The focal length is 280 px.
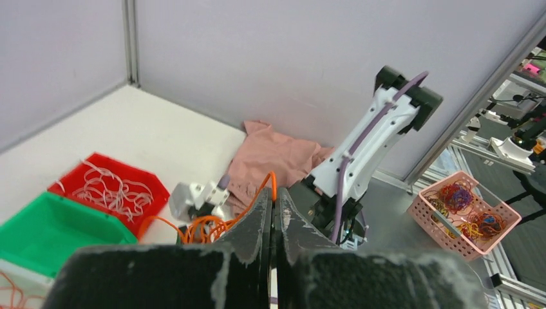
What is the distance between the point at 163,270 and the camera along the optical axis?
0.03 m

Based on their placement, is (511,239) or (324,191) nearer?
(324,191)

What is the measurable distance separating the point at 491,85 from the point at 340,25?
41.1 centimetres

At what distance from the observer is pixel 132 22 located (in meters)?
0.85

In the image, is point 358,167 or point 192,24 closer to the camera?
point 358,167

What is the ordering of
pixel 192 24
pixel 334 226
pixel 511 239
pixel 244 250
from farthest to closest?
1. pixel 511 239
2. pixel 192 24
3. pixel 334 226
4. pixel 244 250

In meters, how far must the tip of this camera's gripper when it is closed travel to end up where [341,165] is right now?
0.26

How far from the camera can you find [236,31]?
0.80 m

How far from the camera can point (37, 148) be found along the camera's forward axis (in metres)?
0.65

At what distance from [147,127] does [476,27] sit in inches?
34.87

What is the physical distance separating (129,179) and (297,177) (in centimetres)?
38.9

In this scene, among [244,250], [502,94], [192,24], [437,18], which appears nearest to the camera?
[244,250]

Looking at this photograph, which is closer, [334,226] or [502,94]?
[334,226]

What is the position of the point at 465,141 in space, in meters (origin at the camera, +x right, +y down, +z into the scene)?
(0.881, -0.066, 1.289)

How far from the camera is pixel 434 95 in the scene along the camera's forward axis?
1.299 feet

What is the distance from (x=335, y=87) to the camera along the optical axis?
0.82 metres

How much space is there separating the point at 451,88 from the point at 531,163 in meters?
0.85

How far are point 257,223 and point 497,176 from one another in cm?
350.4

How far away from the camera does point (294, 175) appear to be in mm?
728

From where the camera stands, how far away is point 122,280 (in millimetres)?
31

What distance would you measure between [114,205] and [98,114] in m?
0.35

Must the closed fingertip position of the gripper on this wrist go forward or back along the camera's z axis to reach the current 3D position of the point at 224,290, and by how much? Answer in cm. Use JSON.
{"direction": "back", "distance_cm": 11.5}

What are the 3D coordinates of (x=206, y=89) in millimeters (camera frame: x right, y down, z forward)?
(-240, -222, 941)

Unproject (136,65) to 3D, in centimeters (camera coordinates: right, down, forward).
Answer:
(-48.2, -31.0, 94.9)

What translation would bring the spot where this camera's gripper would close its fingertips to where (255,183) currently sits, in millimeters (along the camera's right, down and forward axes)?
(-53, 52, 564)

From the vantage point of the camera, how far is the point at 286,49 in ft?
2.61

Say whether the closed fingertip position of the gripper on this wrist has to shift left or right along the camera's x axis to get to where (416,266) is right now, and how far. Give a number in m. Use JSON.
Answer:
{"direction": "right", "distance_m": 0.018}
